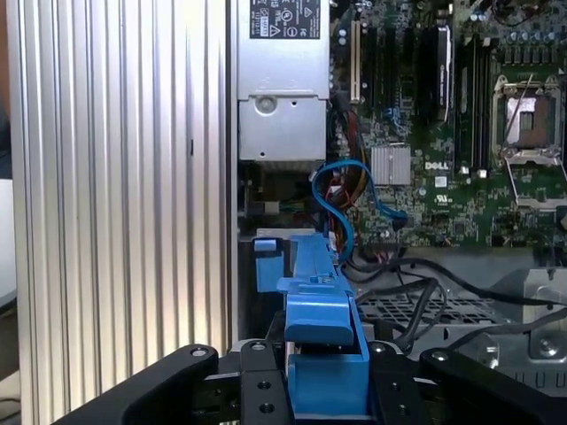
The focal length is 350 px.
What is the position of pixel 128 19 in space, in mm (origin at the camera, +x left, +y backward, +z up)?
(181, -408, 233)

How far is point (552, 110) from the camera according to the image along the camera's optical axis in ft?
1.283

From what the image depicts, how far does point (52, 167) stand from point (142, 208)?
116 mm

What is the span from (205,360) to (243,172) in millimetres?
189

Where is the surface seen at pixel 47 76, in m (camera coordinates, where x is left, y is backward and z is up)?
(0.279, -0.411, 0.167)

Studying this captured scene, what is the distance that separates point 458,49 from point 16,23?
1.674 feet

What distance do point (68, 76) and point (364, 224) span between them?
38.7 centimetres

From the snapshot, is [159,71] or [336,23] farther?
[159,71]

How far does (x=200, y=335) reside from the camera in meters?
0.422

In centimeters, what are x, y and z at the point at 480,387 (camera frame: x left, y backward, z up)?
(-5.3, -9.4, -4.6)

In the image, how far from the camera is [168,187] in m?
0.417

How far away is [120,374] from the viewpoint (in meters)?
0.423

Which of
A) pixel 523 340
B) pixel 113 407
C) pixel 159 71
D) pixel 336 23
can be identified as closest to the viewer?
pixel 113 407

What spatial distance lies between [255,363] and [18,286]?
45.0cm

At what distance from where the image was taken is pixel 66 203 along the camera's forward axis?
41.5 cm

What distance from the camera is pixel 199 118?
0.416 meters

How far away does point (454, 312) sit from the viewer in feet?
1.173

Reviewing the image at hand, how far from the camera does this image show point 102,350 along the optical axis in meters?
0.421

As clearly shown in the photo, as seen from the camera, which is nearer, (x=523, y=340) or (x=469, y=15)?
(x=523, y=340)

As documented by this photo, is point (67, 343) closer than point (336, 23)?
No

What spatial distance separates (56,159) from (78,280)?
0.482 feet

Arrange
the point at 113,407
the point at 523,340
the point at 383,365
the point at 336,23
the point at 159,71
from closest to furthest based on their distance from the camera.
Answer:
the point at 113,407
the point at 383,365
the point at 523,340
the point at 336,23
the point at 159,71

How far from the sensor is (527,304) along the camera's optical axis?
318 mm
